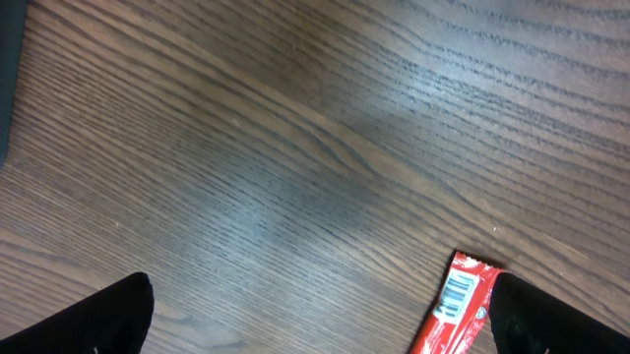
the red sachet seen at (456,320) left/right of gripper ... right
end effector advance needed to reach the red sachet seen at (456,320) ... 0.065 m
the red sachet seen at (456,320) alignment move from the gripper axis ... right: 0.086 m / down: 0.090 m
